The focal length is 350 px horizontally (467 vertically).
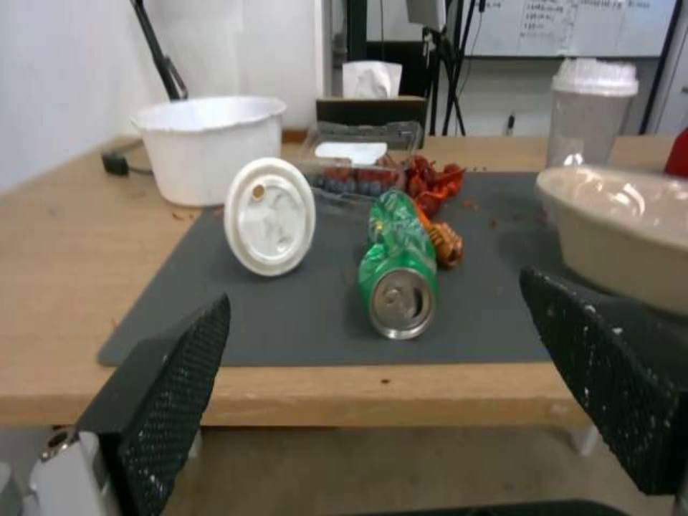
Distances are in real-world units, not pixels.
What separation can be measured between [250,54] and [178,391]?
0.780 m

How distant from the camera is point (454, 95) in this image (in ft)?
6.734

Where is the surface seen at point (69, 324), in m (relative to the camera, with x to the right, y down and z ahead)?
(-0.253, 0.043, 0.319)

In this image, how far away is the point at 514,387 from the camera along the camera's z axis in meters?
0.256

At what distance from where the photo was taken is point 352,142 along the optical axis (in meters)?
0.609

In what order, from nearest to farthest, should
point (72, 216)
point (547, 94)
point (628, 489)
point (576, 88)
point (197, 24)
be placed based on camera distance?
1. point (576, 88)
2. point (72, 216)
3. point (197, 24)
4. point (628, 489)
5. point (547, 94)

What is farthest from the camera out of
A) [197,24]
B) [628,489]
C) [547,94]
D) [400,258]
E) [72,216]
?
[547,94]

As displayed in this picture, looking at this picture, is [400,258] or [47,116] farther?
[47,116]

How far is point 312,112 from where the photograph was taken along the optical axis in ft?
2.590

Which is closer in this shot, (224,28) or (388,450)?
(224,28)

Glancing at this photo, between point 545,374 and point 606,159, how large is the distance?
291mm

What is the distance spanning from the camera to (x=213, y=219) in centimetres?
48.2

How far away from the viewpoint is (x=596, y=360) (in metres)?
0.083

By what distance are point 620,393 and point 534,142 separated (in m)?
0.842

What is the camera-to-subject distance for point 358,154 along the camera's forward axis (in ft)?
1.893

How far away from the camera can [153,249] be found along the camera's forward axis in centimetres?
42.3

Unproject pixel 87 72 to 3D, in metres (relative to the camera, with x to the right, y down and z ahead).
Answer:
(-0.584, -0.326, 0.787)

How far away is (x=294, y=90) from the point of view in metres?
0.771

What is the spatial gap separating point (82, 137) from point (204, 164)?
58.4 cm

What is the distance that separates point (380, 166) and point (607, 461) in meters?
1.151

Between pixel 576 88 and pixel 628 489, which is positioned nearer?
pixel 576 88

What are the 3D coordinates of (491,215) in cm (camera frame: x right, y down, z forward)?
(20.9, -4.9, 48.9)

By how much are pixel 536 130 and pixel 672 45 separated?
897mm
